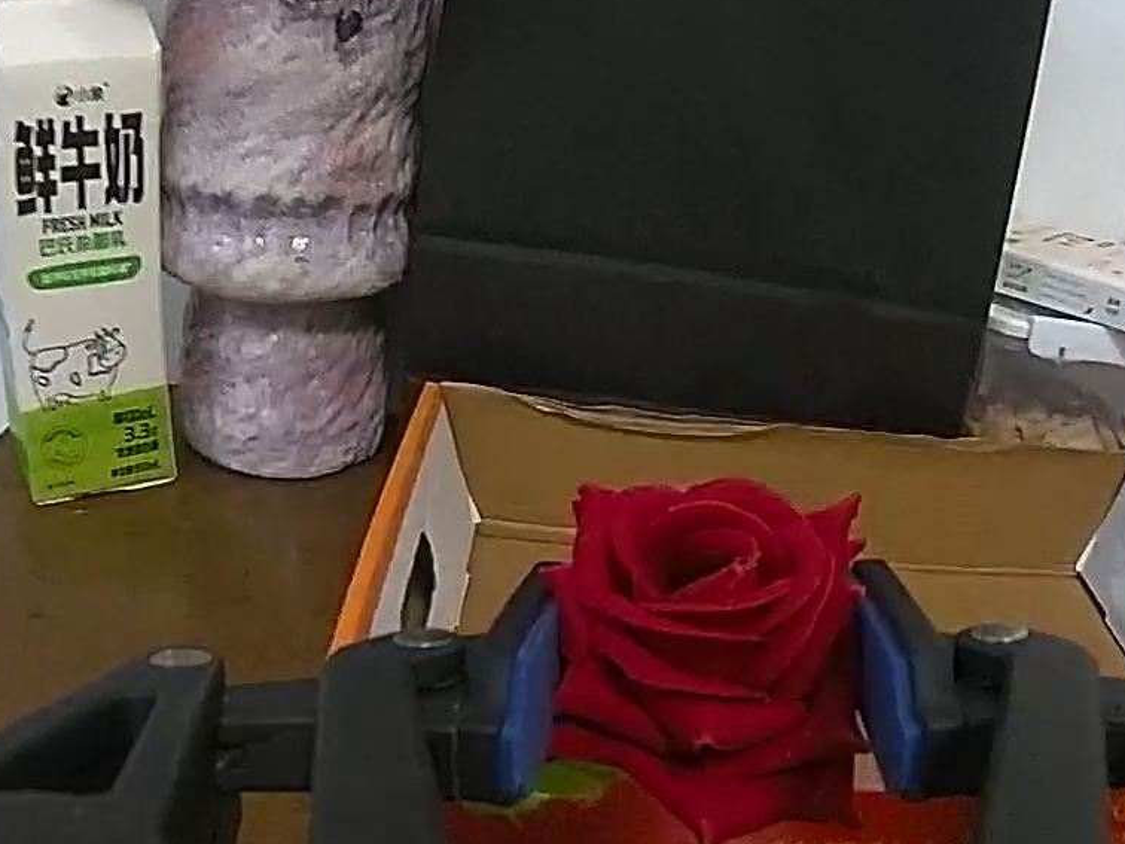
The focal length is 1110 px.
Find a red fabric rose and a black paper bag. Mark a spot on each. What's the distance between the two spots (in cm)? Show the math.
Red fabric rose: pixel (706, 602), depth ≈ 12.8 cm
Black paper bag: pixel (731, 85), depth ≈ 44.7 cm
Gap across the image ≈ 12.8 cm
Depth gap = 44.7 - 12.8 = 31.9 cm
Distance = √(gap across the image² + depth gap²) = √(12.8² + 31.9²) = 34.4 cm
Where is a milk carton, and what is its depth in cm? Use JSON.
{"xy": [69, 64], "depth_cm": 37.7}
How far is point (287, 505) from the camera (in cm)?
46.9
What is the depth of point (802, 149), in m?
0.455
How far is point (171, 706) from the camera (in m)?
0.084
